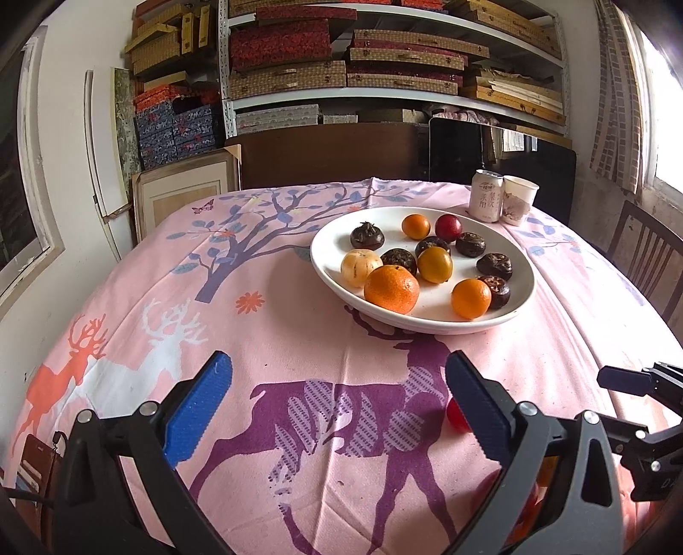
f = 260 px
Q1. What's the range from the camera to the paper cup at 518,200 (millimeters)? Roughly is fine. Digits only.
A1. 375

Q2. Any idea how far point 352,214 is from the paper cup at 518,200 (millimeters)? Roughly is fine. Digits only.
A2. 310

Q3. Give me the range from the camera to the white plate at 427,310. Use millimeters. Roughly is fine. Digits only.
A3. 230

